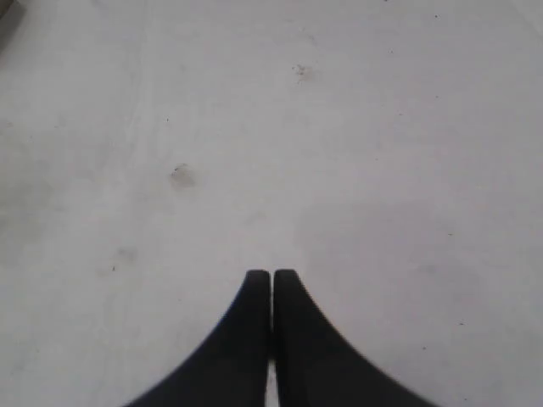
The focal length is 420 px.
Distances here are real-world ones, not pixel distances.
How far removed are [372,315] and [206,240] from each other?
9.7 centimetres

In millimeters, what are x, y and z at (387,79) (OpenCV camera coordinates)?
(95, -87, 344)

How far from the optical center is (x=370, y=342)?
20.0 cm

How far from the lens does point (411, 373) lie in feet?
0.628

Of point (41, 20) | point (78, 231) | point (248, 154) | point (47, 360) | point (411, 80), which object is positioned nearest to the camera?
point (47, 360)

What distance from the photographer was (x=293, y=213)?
25.0 centimetres

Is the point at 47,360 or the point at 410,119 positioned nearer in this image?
the point at 47,360

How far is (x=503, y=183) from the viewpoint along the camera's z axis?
0.889 feet

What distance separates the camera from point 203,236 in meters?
0.237

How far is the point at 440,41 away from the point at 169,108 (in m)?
0.255

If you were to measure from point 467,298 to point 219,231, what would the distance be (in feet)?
0.452

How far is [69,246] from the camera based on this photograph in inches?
9.05

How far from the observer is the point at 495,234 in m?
0.245

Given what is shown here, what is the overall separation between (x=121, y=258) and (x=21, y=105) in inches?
6.36

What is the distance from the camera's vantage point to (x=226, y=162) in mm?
276

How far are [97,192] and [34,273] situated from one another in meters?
0.058

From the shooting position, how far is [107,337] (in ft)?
0.650

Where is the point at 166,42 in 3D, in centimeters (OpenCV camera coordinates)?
(-9.4, -12.6, 36.8)

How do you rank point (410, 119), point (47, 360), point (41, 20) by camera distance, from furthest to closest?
point (41, 20) → point (410, 119) → point (47, 360)

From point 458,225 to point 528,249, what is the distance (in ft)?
0.127

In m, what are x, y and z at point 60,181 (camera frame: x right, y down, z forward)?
(-0.132, -0.002, 0.260)

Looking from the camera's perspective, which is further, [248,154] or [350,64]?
[350,64]
